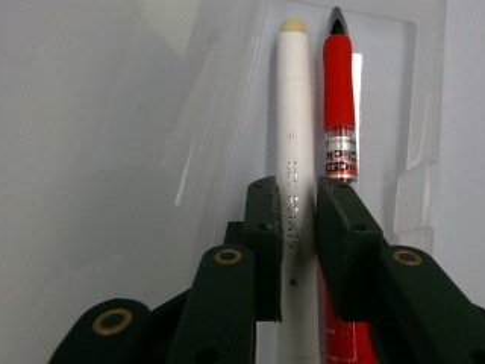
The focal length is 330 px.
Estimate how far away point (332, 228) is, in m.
0.080
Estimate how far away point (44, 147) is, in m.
0.126
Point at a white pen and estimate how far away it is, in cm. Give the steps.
Position in the image: (297, 342)
Edges: (279, 191), (314, 191)
Span in pixels = 314 - 279 = 35 px
Real span ≈ 1.0 cm
Distance = focal length · real span / span in pixels = 330 · 1.0 / 35 = 9.4 cm
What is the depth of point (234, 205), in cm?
12.3
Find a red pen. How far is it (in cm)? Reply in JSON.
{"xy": [349, 349], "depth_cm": 9.0}
